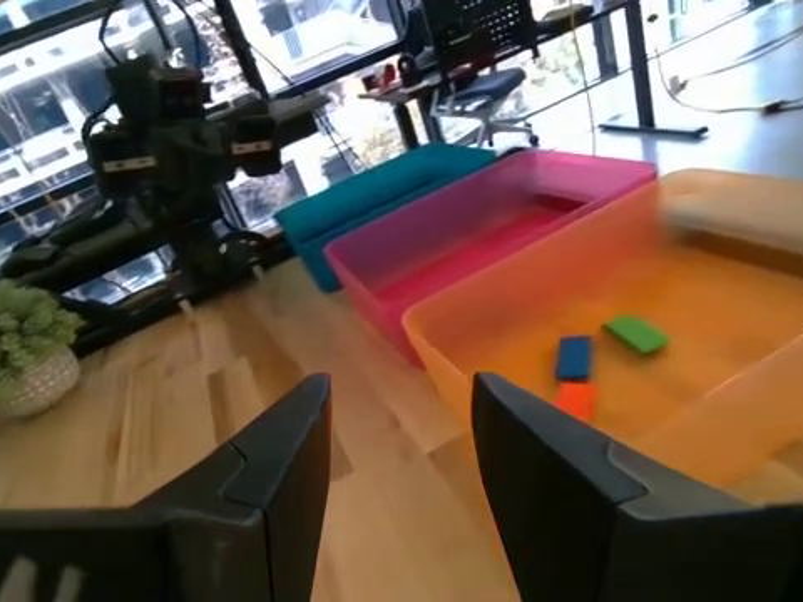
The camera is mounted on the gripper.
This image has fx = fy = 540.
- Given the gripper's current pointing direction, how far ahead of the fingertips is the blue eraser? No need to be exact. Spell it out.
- nine inches
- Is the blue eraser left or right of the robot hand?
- right
